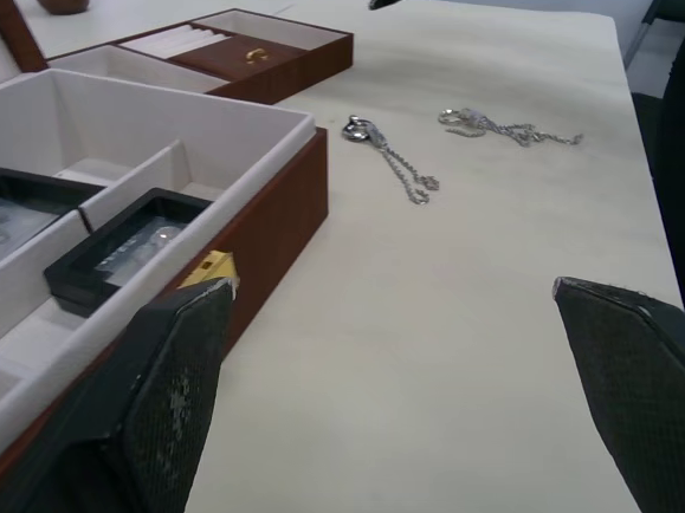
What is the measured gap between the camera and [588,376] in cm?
8.8

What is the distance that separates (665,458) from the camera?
2.65 inches

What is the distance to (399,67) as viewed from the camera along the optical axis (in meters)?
0.429

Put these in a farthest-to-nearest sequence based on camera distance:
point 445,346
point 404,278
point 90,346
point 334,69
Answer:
1. point 334,69
2. point 404,278
3. point 445,346
4. point 90,346

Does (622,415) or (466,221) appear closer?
(622,415)

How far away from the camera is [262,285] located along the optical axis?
198 mm

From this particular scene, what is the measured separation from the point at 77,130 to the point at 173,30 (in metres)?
0.197

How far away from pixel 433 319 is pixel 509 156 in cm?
15.8

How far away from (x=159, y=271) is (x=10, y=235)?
0.445 feet

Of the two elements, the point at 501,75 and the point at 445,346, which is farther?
the point at 501,75

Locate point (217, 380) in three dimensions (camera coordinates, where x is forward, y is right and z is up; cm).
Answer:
(9.3, -2.5, -2.4)

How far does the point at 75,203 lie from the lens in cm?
23.3

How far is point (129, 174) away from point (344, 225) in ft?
0.364

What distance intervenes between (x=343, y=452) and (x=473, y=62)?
403 millimetres

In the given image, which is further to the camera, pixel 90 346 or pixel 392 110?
pixel 392 110

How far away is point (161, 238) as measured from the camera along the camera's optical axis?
228 millimetres

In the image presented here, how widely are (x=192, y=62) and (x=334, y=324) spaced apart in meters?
0.268

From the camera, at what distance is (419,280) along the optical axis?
217mm

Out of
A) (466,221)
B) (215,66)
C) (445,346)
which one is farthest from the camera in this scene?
(215,66)

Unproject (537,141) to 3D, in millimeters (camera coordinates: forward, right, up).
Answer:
(320, 137, 81)

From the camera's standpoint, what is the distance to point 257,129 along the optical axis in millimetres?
229

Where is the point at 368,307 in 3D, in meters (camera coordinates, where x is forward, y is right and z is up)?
(0.204, 0.011, -0.022)

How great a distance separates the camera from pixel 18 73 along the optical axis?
26.5 cm
